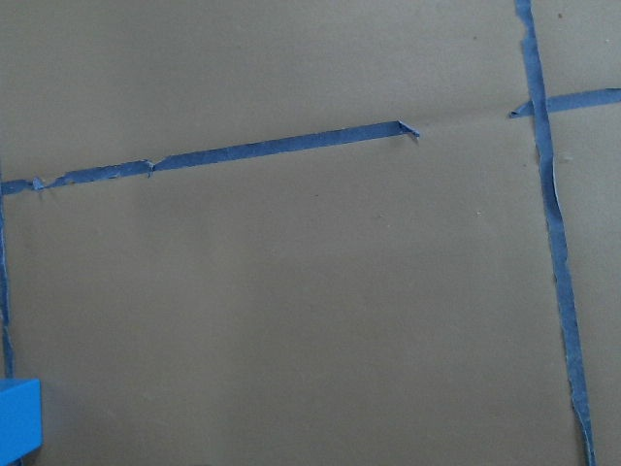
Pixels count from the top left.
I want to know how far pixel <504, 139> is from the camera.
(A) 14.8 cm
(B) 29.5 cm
B

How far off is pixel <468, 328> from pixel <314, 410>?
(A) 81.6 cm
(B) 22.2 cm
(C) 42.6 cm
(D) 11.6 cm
D

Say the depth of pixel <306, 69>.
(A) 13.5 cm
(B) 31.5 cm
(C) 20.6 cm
B

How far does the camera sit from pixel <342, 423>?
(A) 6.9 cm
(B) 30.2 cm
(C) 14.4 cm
B

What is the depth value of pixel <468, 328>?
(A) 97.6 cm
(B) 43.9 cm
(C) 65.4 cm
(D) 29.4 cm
D

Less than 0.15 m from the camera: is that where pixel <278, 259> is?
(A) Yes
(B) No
B

